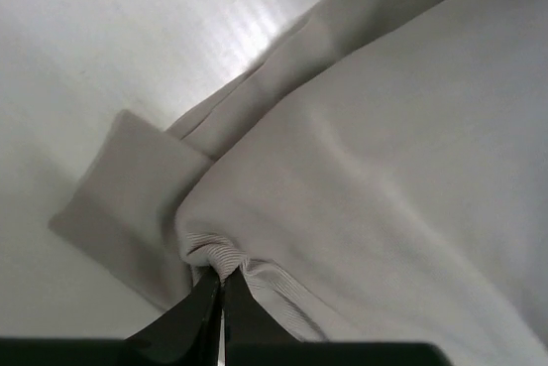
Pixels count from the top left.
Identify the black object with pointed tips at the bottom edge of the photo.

It is a gripper with two black fingers.

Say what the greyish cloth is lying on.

The cloth is lying on a pale, slightly shiny flat surface.

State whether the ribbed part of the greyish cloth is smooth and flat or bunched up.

The ribbed part of the cloth is bunched up.

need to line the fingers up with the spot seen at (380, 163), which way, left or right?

Right.

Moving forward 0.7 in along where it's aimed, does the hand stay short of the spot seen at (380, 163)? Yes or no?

Yes.

